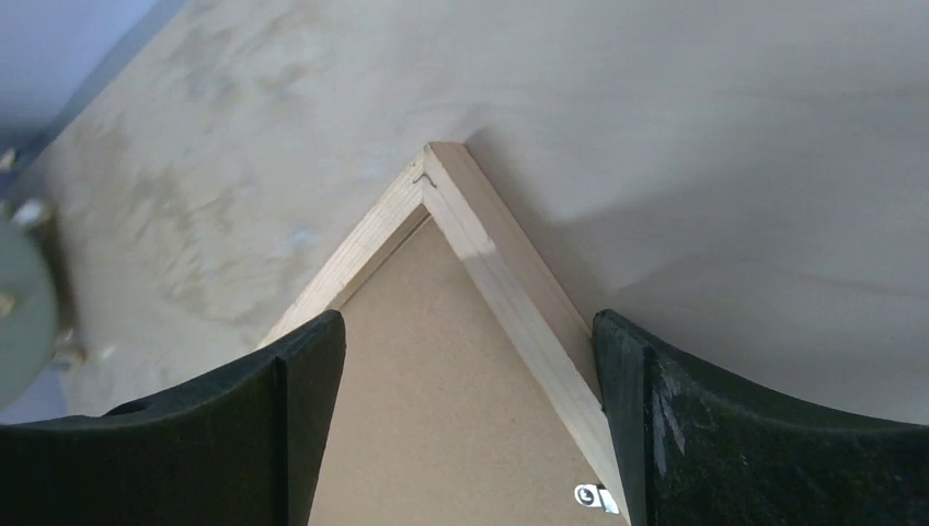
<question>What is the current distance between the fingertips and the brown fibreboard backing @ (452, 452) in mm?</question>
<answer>about 75 mm</answer>
